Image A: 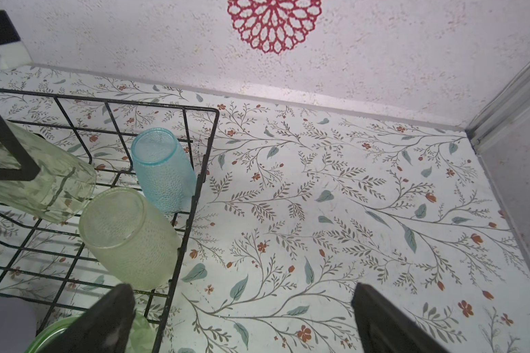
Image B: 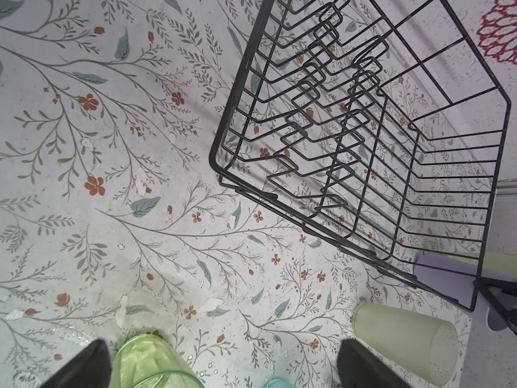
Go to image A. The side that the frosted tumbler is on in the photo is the left.
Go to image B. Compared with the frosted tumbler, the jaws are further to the left in the image.
